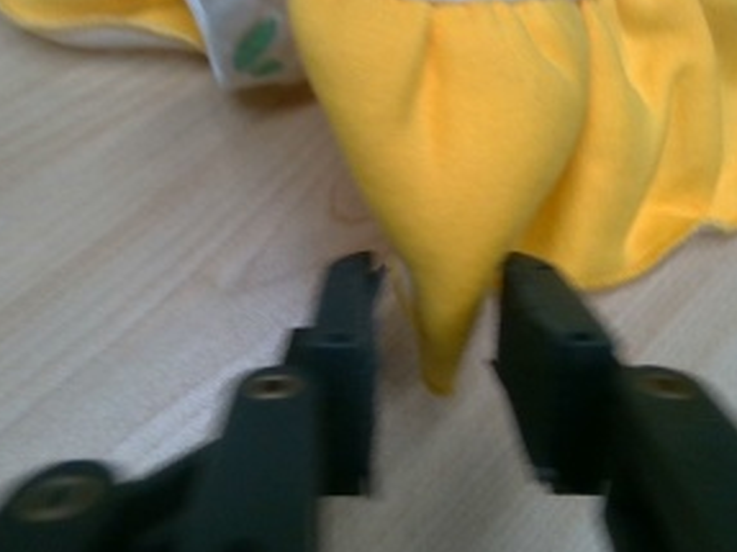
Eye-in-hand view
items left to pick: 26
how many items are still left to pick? There are 26 items left to pick.
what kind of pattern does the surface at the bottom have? light wood grain
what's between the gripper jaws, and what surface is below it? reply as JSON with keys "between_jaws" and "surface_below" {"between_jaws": "tip of the yellow fabric", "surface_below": "light wood-look surface"}
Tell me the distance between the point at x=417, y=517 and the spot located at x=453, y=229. approximately 0.064 m
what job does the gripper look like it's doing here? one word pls Grasping
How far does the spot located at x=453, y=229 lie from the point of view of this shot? approximately 0.090 m
